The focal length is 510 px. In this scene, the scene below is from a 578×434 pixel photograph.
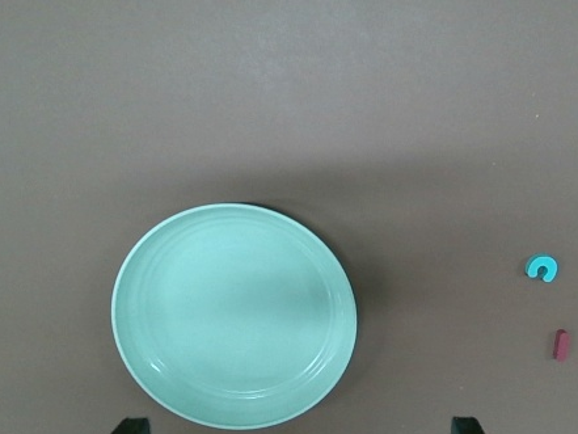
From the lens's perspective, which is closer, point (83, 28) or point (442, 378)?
point (83, 28)

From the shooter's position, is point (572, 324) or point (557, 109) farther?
point (572, 324)

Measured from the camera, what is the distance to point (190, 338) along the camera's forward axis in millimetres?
440

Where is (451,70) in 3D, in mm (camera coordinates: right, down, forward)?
(125, -113, 384)

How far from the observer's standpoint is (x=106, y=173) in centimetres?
41.7

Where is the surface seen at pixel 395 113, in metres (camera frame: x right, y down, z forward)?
(0.083, -0.081, 0.394)

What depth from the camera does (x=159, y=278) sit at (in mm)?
428

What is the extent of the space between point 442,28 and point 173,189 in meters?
0.24

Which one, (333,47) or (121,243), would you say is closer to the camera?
(333,47)

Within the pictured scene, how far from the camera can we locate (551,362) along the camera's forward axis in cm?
43.0

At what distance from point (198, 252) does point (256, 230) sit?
0.05 meters

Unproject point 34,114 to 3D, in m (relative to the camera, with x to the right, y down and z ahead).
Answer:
(-0.195, -0.078, 0.411)

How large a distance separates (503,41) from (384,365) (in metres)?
0.28

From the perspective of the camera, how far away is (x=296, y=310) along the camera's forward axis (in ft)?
1.40

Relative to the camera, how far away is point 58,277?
43.8cm

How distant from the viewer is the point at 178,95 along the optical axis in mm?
401

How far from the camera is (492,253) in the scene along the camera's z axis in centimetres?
41.2

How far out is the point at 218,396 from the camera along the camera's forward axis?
44.3 centimetres

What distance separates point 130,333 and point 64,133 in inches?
6.58

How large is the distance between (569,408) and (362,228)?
0.852 ft

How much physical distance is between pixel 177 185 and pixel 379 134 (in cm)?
16.5
